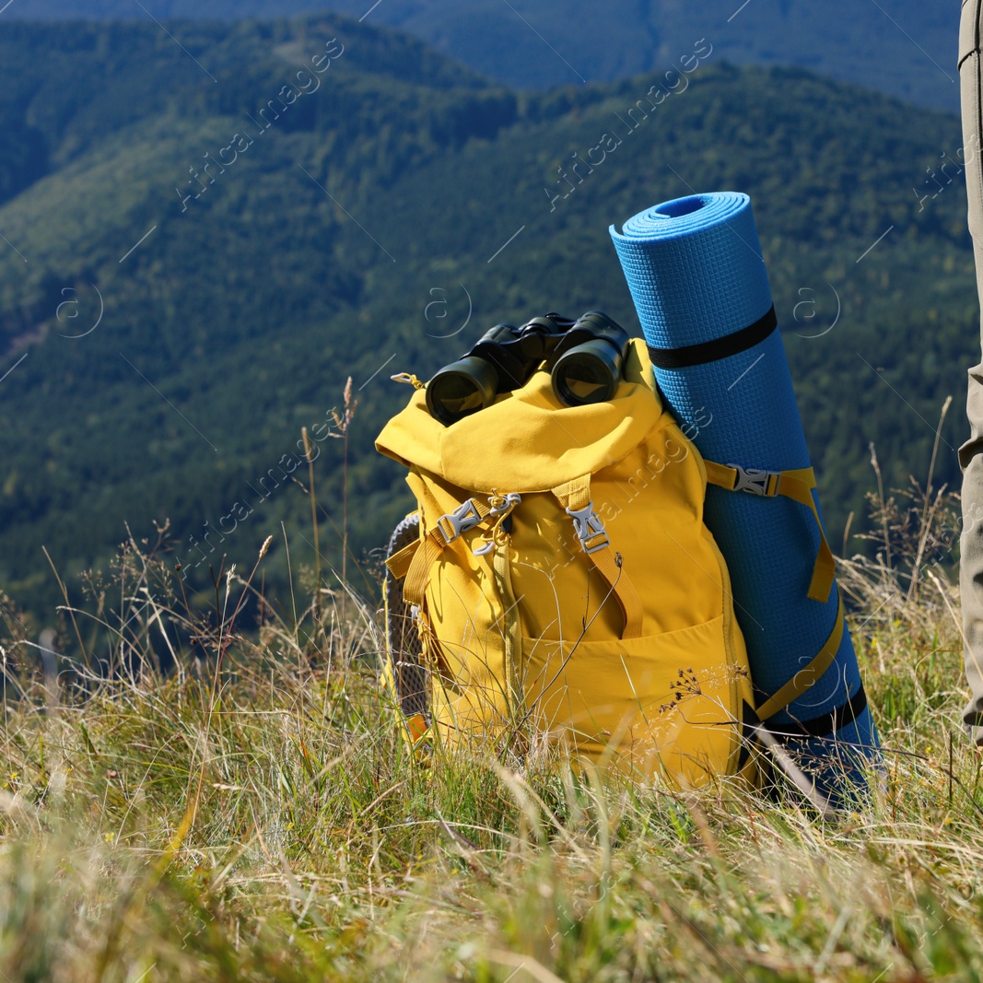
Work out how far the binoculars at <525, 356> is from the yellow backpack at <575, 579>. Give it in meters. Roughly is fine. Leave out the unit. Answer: 0.3
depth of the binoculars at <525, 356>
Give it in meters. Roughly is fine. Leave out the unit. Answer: 1.4
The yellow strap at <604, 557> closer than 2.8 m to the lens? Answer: yep
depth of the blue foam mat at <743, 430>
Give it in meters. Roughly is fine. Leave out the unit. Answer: 1.3
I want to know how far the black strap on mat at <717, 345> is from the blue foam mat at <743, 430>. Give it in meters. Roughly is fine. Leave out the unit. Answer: 0.1
